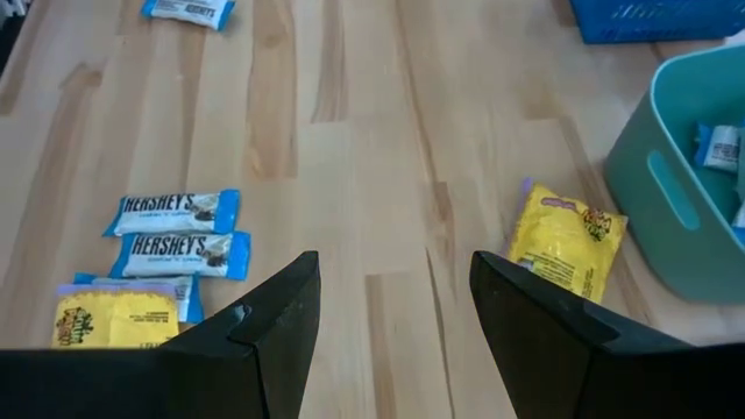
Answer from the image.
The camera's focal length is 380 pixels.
1. In terms of horizontal position, is the blue-white candy packet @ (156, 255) to the right of the gripper? Write 1 for yes and 0 for no.
0
2. OK, so which way does the blue basket @ (614, 21) need to be slid to line up with the gripper, left or right in this view?
Left.
3. Hey, the place where the blue-white candy packet @ (156, 255) is: how would the yellow candy @ (567, 238) have to move to get there, in the camera's left/right, up/down and forward/back? Measure in millimeters.
270 millimeters to the left / 13 millimeters down / 17 millimeters forward.
4. Tell me whether the blue-white candy packet needs to go down or up in the image to reach the blue basket @ (614, 21).
Up.
